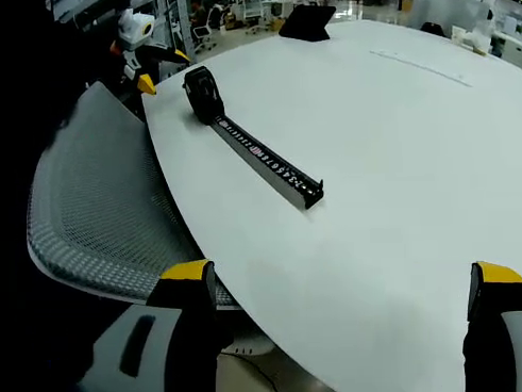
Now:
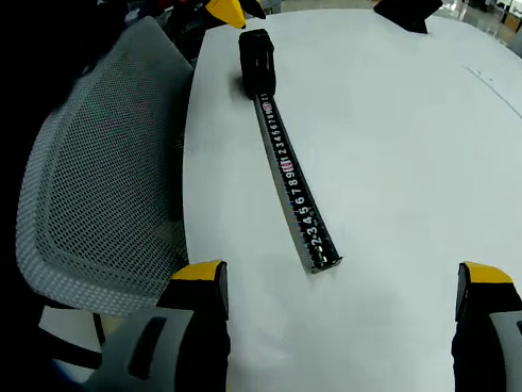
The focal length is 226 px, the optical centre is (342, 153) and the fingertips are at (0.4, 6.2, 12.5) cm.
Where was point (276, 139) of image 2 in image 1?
[244, 141]
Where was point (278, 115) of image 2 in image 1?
[235, 126]
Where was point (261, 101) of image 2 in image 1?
[217, 122]
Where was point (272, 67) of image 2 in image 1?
[218, 95]
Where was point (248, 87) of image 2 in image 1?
[202, 117]
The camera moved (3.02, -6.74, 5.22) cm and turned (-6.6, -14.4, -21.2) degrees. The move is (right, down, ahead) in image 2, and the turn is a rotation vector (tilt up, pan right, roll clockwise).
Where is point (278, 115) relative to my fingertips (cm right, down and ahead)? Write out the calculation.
Same point in image 1: (235, 126)
Lens distortion: too large to triangulate
Estimated depth ≈ 25.9 cm
Right of the camera ≈ -7.7 cm
Down from the camera ≈ -4.5 cm
From the fingertips = (right, down, depth) - fingertips = (-7.7, -4.5, 25.9) - (0.4, 6.2, 12.5) = (-8.1, -10.7, 13.4) cm
Would closing now pinch that exact spot? no
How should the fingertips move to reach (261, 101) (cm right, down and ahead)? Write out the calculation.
Same point in image 1: (217, 122)
Lens distortion: too large to triangulate
Estimated depth ≈ 27.4 cm
Right of the camera ≈ -10.6 cm
Down from the camera ≈ -6.7 cm
From the fingertips = (right, down, depth) - fingertips = (-10.6, -6.7, 27.4) - (0.4, 6.2, 12.5) = (-11.0, -12.9, 14.9) cm
Would closing now pinch that exact spot? no
